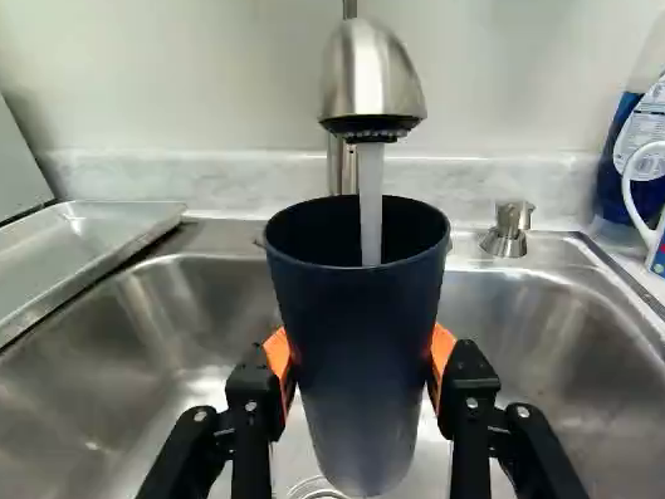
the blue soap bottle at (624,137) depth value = 32.0 cm.
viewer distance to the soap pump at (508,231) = 34.4 cm.
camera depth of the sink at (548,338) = 30.2 cm.
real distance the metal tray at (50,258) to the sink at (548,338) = 61.2 cm.
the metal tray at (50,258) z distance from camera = 41.1 cm.
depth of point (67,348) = 31.1 cm.
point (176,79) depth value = 45.7 cm.
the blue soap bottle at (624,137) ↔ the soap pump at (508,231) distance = 16.3 cm.
